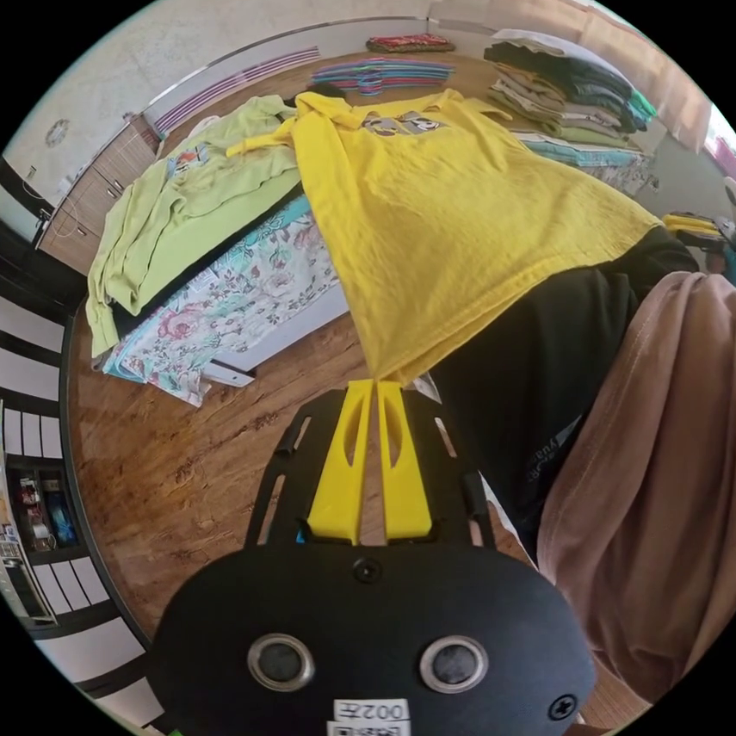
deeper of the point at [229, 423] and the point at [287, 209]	The point at [229, 423]
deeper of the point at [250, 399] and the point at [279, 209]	The point at [250, 399]
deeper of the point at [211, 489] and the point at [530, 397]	The point at [211, 489]
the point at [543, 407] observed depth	0.143 m
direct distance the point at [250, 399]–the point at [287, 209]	0.766 m
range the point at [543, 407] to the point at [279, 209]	0.453 m
